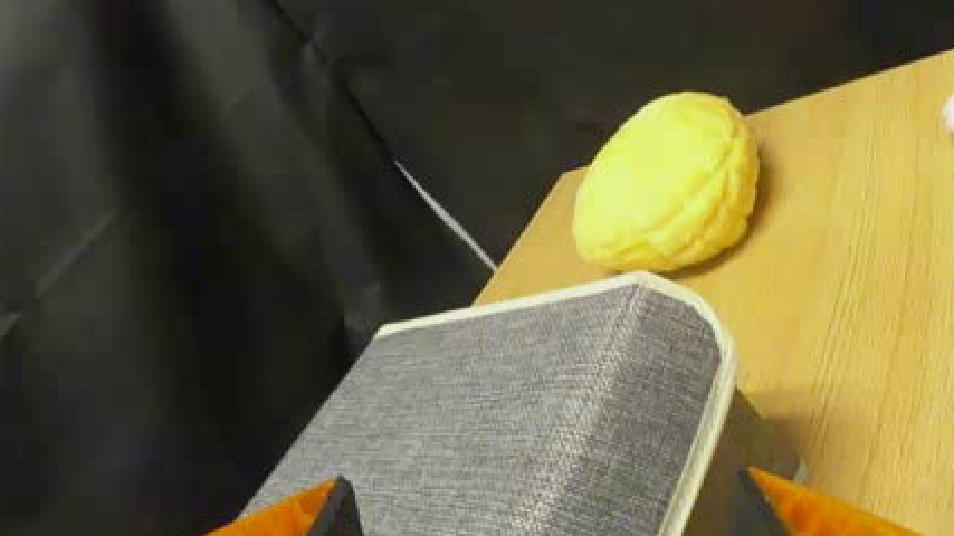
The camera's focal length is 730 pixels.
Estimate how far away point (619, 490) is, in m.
0.219
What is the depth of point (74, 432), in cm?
75.7
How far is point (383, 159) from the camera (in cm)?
109.2
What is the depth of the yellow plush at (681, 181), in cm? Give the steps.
Real size: about 13.7 cm
Endpoints: (586, 177), (755, 185)
Size in pixels = sqrt((755 - 586)^2 + (185 - 177)^2) = 169 px
Depth = focal length * real size / size in pixels = 730 * 13.7 / 169 = 59.2 cm
